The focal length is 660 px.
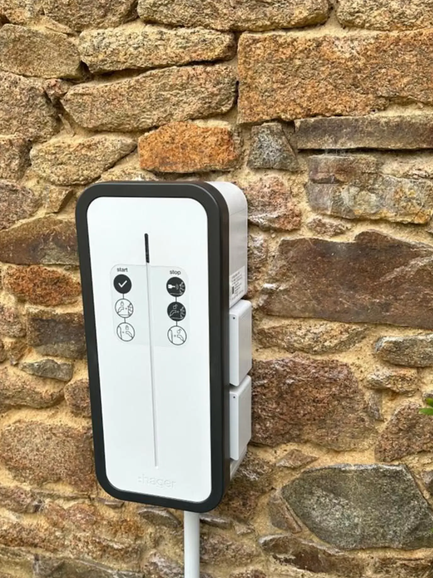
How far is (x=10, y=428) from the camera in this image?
1.62 m

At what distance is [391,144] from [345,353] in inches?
16.0

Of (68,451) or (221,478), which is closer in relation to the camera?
(221,478)

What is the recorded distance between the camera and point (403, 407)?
4.32 ft

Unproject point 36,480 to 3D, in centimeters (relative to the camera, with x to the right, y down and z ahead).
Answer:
(-46, 49, 163)

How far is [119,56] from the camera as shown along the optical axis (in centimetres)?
138

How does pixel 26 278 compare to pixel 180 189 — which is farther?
pixel 26 278

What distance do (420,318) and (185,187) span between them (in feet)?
1.68

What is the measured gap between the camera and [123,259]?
1254 mm

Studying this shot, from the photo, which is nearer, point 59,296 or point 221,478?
point 221,478

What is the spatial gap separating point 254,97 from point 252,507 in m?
0.87

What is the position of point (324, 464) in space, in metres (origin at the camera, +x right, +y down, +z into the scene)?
(0.23, 0.37, 1.39)

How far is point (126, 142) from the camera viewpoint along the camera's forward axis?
4.63 ft

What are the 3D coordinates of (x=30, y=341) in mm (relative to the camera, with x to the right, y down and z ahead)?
(-444, 124, 1557)

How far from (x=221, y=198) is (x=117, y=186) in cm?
20

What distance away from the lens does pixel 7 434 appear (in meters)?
1.63

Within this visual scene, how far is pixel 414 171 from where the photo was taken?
4.09ft

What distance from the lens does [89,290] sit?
4.25ft

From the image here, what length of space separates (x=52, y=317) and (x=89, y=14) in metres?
0.64

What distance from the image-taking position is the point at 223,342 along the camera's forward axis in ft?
4.02

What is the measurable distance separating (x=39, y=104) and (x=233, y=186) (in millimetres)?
485
